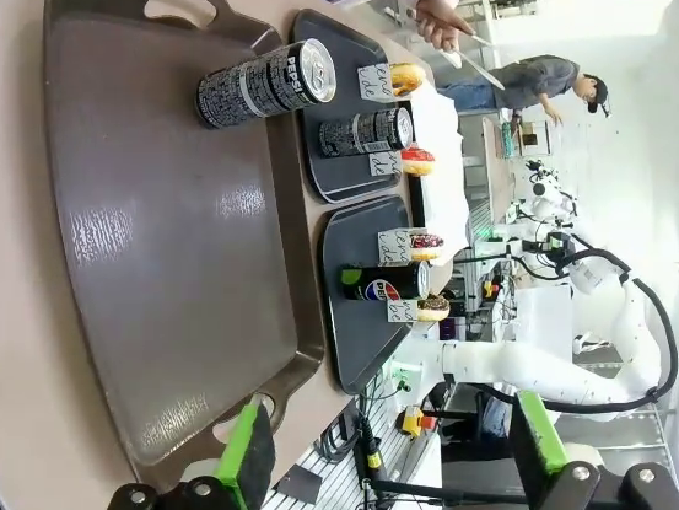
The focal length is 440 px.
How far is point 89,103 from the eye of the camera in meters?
0.268

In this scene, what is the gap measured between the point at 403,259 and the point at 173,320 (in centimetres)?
45.1

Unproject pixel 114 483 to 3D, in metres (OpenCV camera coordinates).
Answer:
(-0.172, 0.166, 0.272)

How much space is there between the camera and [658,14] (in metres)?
3.031

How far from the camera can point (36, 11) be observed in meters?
0.217

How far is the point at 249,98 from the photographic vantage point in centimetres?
33.2

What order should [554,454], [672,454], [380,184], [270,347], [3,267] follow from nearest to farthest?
[554,454] < [3,267] < [270,347] < [380,184] < [672,454]

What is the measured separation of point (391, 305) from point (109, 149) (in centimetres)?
56.7

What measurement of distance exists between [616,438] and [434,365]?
348.1 cm

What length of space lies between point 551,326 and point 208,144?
2872 mm

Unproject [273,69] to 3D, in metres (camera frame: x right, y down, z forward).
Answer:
(-0.051, -0.139, 0.312)

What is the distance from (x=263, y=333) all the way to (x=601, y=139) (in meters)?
4.429

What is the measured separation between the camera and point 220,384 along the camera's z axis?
0.386 metres

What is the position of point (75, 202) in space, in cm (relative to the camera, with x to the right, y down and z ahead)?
(-17.8, -3.8, 26.3)

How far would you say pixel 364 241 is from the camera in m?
0.686

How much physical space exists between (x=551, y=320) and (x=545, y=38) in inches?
112.67

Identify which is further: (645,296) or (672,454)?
(672,454)

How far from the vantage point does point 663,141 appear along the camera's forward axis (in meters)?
3.423

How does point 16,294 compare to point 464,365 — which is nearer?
point 16,294

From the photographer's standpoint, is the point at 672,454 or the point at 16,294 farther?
the point at 672,454

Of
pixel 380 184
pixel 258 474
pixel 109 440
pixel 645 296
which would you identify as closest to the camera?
pixel 258 474

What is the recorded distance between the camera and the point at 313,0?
1.816 ft

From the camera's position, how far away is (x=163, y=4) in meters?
0.321
